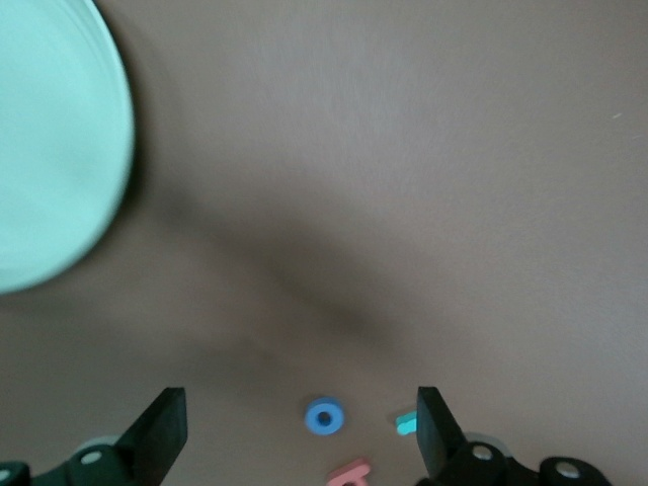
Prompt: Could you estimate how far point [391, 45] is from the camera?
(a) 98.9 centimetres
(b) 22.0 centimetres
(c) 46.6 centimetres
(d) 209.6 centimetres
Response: (b) 22.0 centimetres

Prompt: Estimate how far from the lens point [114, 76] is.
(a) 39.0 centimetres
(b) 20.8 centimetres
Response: (b) 20.8 centimetres

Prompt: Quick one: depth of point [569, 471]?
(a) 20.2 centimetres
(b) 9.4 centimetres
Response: (b) 9.4 centimetres

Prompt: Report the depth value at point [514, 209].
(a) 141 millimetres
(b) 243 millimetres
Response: (b) 243 millimetres

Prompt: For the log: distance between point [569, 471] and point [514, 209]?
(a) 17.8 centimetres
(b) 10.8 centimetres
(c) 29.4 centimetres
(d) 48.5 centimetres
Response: (a) 17.8 centimetres

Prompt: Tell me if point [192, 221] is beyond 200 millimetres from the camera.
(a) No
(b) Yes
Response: (b) Yes

